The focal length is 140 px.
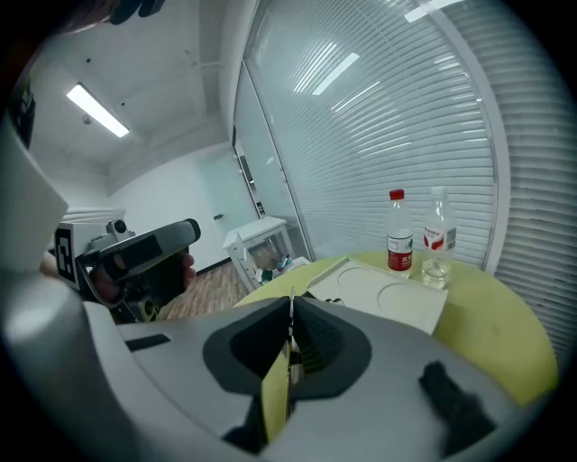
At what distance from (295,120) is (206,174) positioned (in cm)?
261.9

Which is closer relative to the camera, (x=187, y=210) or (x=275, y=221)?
(x=275, y=221)

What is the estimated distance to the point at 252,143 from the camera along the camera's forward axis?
1408 mm

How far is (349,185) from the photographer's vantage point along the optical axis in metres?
0.582

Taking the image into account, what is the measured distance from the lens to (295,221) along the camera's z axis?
125.9cm

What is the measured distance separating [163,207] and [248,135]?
241.4 centimetres

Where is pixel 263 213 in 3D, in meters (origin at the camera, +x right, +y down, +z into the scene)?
(-0.577, -0.360, 3.049)

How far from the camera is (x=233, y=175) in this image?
8.921 feet

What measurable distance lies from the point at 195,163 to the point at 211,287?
2.524m

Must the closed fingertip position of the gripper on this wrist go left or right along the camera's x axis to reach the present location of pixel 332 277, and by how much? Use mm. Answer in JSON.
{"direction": "right", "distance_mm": 110}

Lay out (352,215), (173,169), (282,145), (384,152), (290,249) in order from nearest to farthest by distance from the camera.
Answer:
(384,152)
(352,215)
(282,145)
(290,249)
(173,169)

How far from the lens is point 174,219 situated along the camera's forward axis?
2388 millimetres

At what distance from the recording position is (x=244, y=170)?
108.86 inches

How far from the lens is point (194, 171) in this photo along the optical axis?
7.936 ft

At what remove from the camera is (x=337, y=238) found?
2.713ft

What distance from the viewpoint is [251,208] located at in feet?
9.657

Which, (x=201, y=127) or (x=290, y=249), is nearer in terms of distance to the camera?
(x=290, y=249)

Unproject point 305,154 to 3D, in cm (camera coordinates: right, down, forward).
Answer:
(9.7, -44.9, 75.7)

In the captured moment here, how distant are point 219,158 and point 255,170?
1.534m

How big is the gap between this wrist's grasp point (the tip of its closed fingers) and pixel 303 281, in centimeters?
36.5

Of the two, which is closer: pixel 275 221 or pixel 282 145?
pixel 282 145

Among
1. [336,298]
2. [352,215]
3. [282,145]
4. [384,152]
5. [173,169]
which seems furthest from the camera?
[173,169]

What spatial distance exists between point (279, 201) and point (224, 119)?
2.581 meters

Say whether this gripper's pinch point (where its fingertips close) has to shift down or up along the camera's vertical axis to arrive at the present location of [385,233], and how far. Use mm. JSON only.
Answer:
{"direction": "up", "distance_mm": 36}

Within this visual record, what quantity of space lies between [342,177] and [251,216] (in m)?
2.596

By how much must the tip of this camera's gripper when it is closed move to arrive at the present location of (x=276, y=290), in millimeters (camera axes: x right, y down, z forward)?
(-37, 157, 338)

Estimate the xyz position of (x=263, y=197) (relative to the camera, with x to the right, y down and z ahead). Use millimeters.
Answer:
(-357, -452, 1870)
